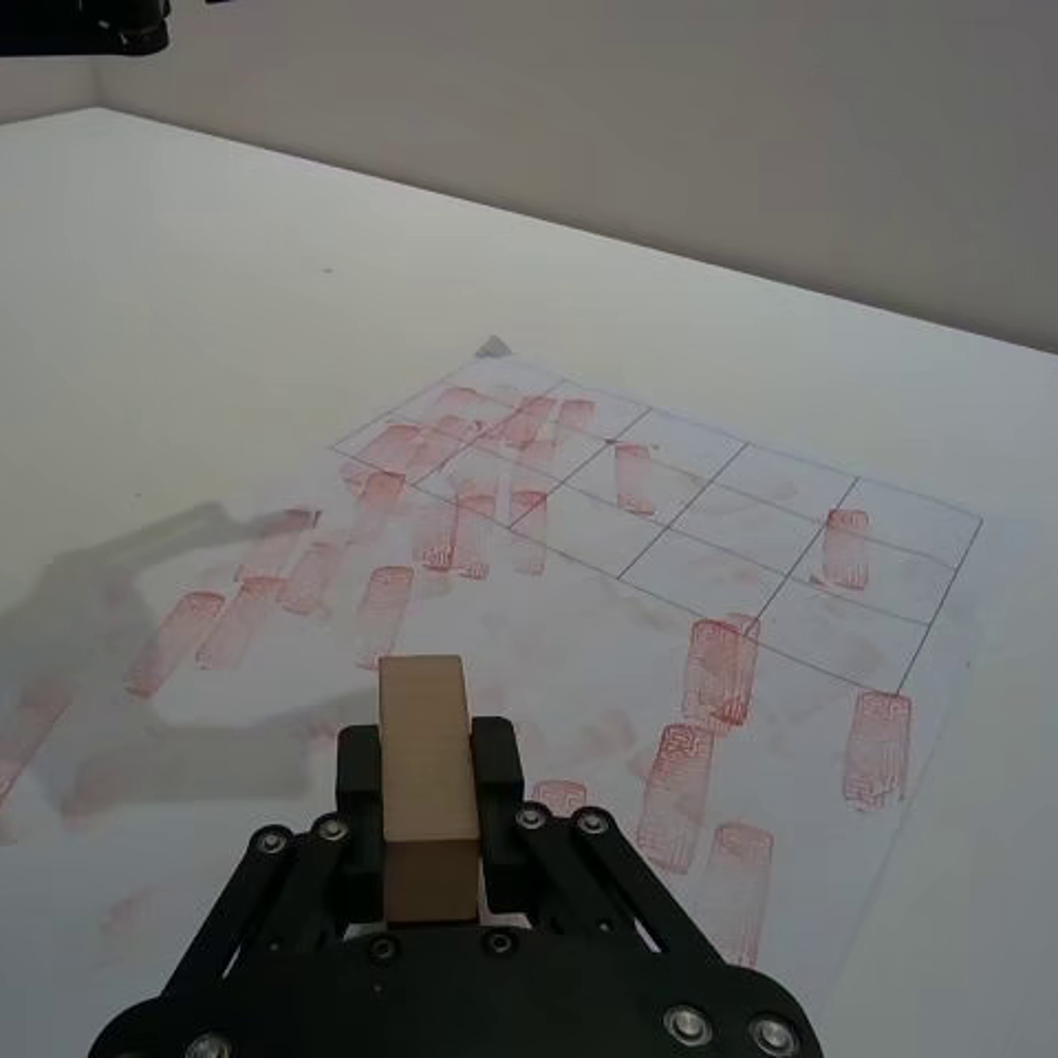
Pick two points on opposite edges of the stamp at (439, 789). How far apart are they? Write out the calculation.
Physical size ≈ 1.7 cm
Opposite edges: (382, 791), (474, 788)
Size in the image = √((474 - 382)² + (791 - 788)²) = 92 px
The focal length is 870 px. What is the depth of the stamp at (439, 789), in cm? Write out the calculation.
Distance = focal length × physical size / size in the image = 870 × 1.7 / 92 = 16.1 cm
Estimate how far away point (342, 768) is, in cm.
16.0
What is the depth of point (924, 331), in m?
0.372
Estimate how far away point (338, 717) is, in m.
0.217
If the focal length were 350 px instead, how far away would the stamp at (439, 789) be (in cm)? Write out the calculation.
Distance = focal length × physical size / size in the image = 350 × 1.7 / 92 = 6.5 cm
